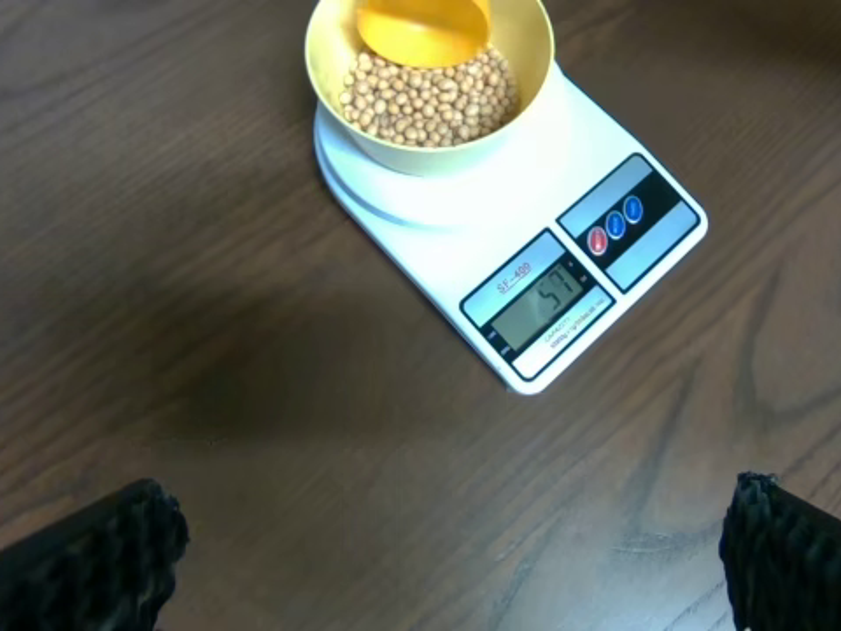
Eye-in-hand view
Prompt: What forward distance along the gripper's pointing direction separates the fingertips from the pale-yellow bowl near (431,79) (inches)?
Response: 10.2 inches

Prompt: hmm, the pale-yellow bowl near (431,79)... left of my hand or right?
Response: left

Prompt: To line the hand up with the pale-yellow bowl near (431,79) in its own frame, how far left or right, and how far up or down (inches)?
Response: left 0.5 inches, up 2.0 inches

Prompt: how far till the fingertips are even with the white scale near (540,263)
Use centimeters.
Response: 21.7 centimeters

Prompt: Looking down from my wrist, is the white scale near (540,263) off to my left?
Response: no

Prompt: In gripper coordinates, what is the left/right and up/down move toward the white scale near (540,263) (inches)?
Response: right 1.8 inches, down 1.5 inches

